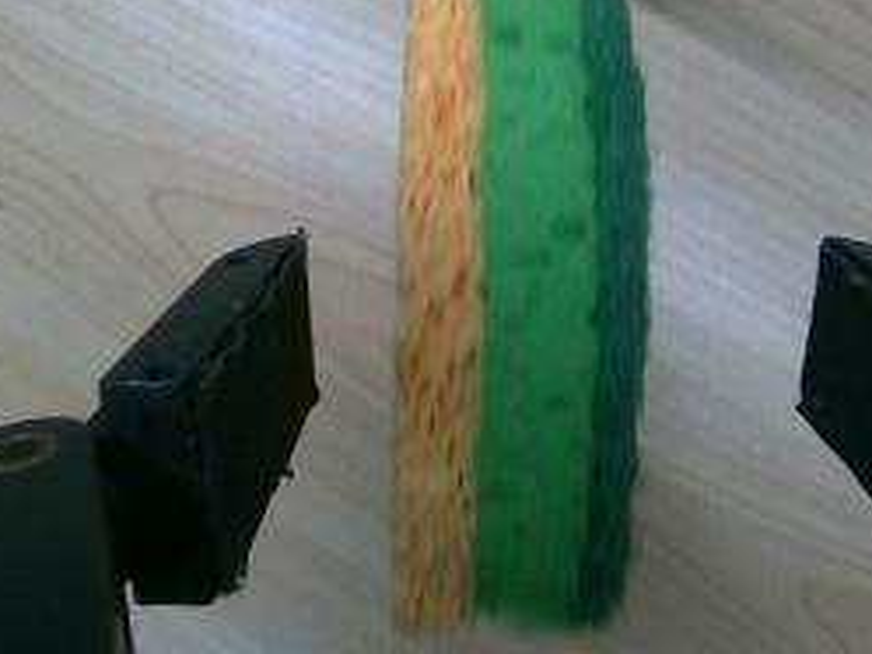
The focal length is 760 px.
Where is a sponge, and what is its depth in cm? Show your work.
Position in the image: (523, 267)
Endpoints: (400, 292), (645, 296)
Span in the image = √((645 − 400)² + (296 − 292)²) = 245 px
Real span ≈ 2.6 cm
Distance = focal length × real span ÷ span in the image = 760 × 2.6 ÷ 245 = 8.1 cm
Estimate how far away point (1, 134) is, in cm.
18.6
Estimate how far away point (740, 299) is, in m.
0.178
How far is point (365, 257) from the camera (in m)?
0.181
